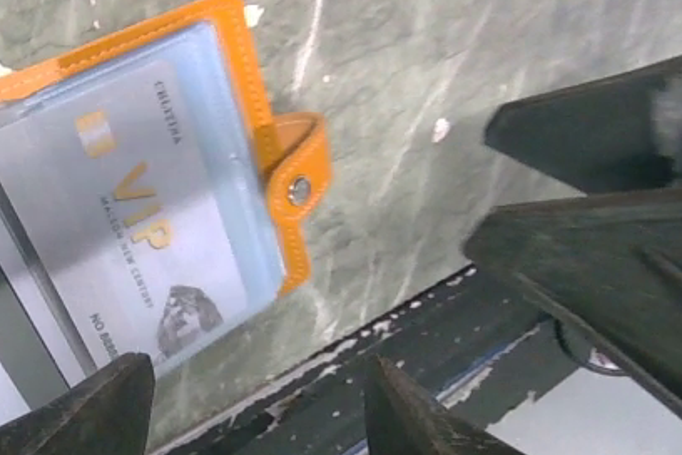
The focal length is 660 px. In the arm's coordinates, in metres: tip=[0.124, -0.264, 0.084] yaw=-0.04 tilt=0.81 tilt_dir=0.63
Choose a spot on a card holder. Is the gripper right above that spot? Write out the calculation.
Card holder: pixel (104, 203)
Going straight down, the gripper lands at: (147, 285)
Gap right in the image ~ -0.010 m
Gap up in the image ~ 0.027 m
Image right, in the arm's axes = (cos(yaw), sin(yaw)) = (cos(-0.04), sin(-0.04)) = (0.999, -0.040)
Image up, in the arm's axes = (-sin(yaw), cos(yaw)) = (0.040, 0.999)
Move = gap right * image right + gap up * image up = -0.010 * (0.999, -0.040) + 0.027 * (0.040, 0.999) = (-0.009, 0.027) m
Target = tip + move = (0.124, -0.264) + (-0.009, 0.027) = (0.115, -0.237) m
Length of the move = sqrt((-0.009)**2 + 0.027**2) = 0.028 m
Lined up (within 0.02 m)? 0.028 >= 0.02, so no
